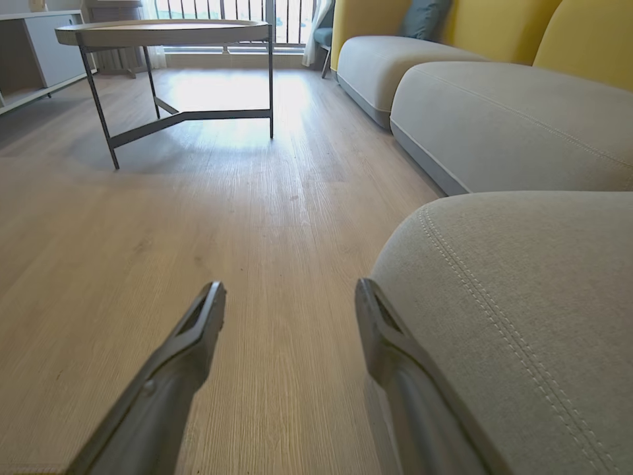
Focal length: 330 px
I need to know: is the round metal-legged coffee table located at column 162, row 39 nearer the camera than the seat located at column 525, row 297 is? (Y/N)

N

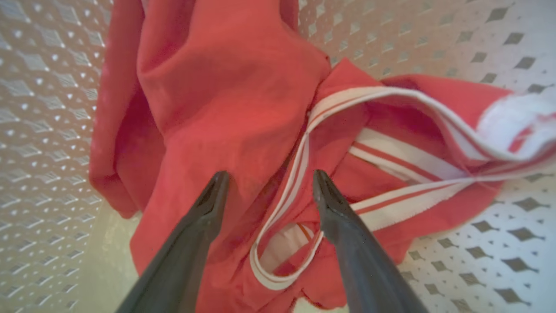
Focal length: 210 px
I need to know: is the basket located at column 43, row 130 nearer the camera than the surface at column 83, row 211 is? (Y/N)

Y

